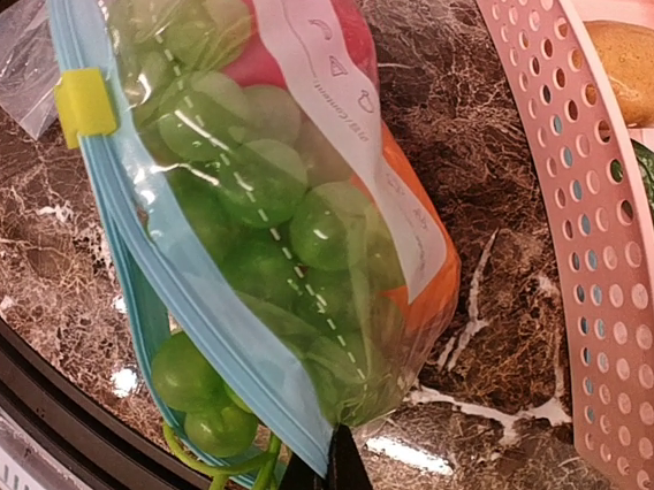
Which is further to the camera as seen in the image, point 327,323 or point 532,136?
point 532,136

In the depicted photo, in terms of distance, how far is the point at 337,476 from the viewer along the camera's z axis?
6.9 cm

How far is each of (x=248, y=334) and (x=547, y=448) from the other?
0.187 meters

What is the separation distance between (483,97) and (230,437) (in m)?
0.193

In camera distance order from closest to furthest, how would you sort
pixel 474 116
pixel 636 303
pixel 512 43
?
pixel 636 303, pixel 512 43, pixel 474 116

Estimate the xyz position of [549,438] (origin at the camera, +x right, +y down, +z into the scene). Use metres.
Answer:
(0.117, 0.102, 0.168)

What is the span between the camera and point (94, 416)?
0.601 feet

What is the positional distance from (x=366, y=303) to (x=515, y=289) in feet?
0.405

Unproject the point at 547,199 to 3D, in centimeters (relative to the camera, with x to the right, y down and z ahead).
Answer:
(10.8, -2.2, 17.2)

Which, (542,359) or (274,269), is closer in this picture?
(274,269)

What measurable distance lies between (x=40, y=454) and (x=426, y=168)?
11.31 inches

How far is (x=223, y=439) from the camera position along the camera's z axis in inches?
3.32

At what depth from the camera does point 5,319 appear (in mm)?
193

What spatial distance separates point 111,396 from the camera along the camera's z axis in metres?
0.184

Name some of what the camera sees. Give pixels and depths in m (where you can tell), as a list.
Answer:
- zip-top bag (312, 138): 0.083 m
- orange fruit (436, 298)
- red fruit (356, 37)
- yellow slider (85, 106): 0.056 m

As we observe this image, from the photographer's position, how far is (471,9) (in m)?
0.194

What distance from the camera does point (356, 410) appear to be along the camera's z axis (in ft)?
0.292

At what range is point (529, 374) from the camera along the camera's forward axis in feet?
0.566
